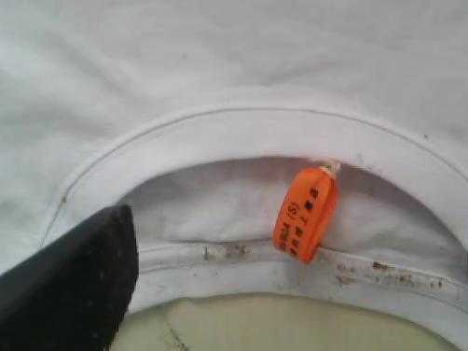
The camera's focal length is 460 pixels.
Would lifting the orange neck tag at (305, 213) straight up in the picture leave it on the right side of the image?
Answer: Yes.
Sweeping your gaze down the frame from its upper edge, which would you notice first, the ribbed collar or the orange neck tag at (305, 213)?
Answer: The ribbed collar.
